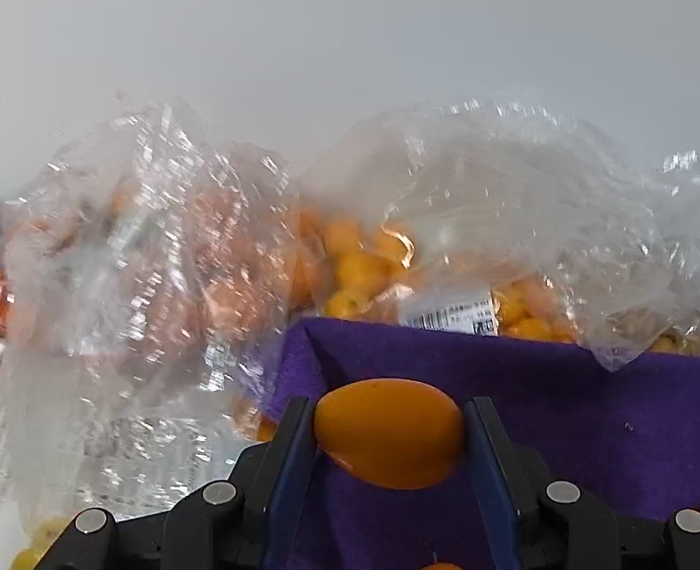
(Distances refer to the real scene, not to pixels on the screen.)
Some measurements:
Going straight from the point at 446,145 to the point at 673,353 covers 212 millimeters.
Seen from the camera, the point at 529,249 lies at a depth of 250 millimeters.
The depth of the point at 673,353 is 246 millimeters.
Comparing the point at 292,355 and the point at 446,145, the more distant object is the point at 446,145.
The distance between the lens and the point at 270,28 is 230 millimeters.
The point at 105,44 has a depth from the camera of 229 millimeters.
Relative to the camera, the point at 637,69 sits at a depth of 228 millimeters.
